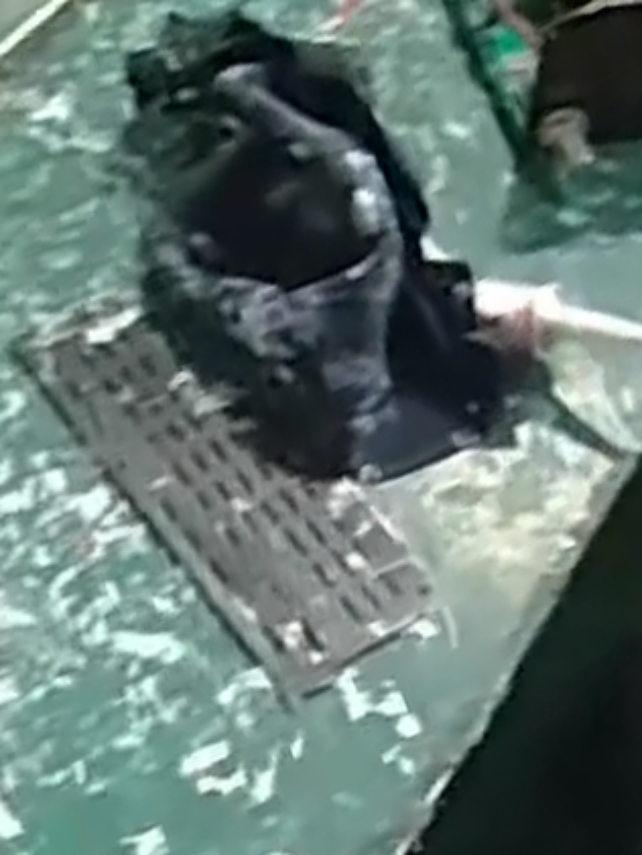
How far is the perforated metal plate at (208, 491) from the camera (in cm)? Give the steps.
Opposite edges: (90, 311), (371, 652)
Physical span ≈ 13.6 cm
Span in pixels = sqrt((371 - 90)^2 + (652 - 311)^2) = 442 px
Focal length ≈ 1540 px
Distance from the camera = focal length * physical span / span in pixels = 1540 * 13.6 / 442 = 47.4 cm
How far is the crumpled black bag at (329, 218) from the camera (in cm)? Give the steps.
Opposite edges: (168, 15), (441, 461)
Physical span ≈ 17.2 cm
Span in pixels = sqrt((441 - 168)^2 + (461 - 15)^2) = 523 px
Distance from the camera = focal length * physical span / span in pixels = 1540 * 17.2 / 523 = 50.6 cm
